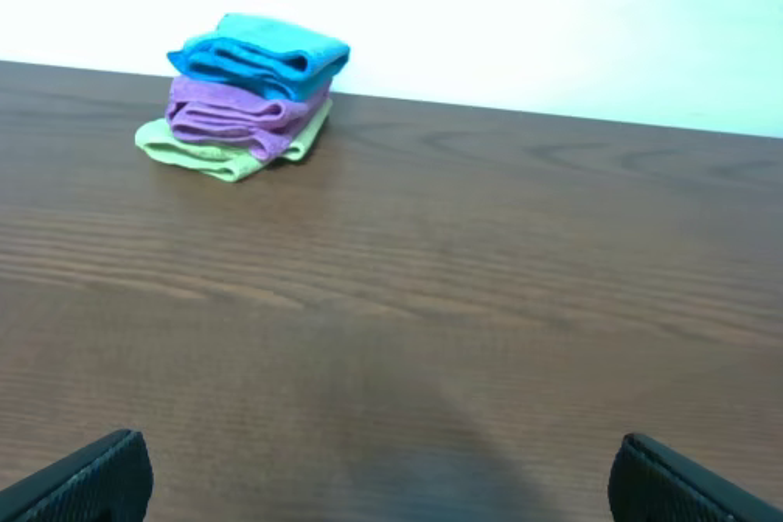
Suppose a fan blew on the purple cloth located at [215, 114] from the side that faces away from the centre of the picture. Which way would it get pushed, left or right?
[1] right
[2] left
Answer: [1]
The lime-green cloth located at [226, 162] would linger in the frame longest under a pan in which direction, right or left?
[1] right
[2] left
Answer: [2]
